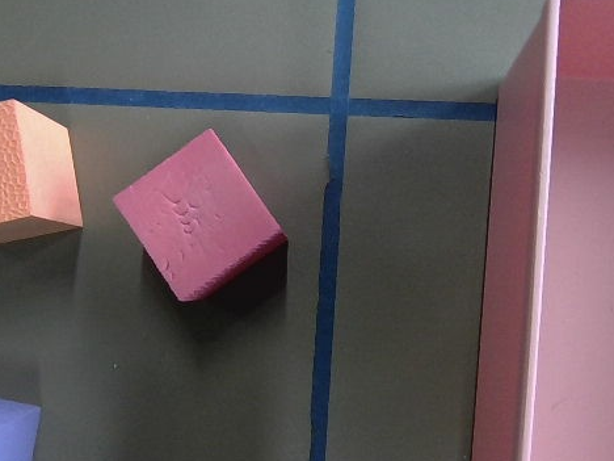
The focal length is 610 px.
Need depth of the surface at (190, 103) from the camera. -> ~353 millimetres.
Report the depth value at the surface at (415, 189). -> ~345 millimetres.
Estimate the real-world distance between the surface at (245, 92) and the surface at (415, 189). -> ~112 millimetres.
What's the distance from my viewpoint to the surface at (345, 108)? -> ~350 millimetres.
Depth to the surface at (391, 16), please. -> ~353 millimetres.
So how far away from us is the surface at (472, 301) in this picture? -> ~340 millimetres.
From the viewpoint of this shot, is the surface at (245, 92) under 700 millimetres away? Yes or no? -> Yes.
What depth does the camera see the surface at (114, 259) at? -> ~348 millimetres.
